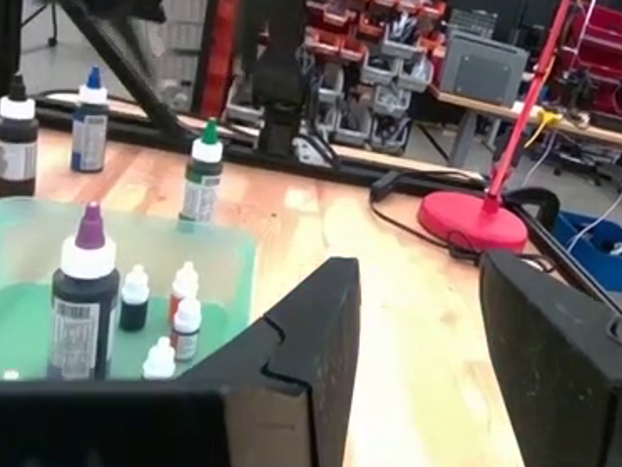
**Question:** What lateral offset separates the white cap at (134, 290) from the gripper's fingertips? In cm, please.
**Answer:** 17.6 cm left to line up with the white cap at (134, 290).

**Question:** In the end effector frame, what up/down move lines me up with the white cap at (134, 290)? In cm, please.
**Answer:** Just 15.2 cm down.

**Question:** what's the forward distance to the white cap at (134, 290) from the fingertips along the gripper's axis
In cm, please.
**Answer:** 23.0 cm in the pointing direction.

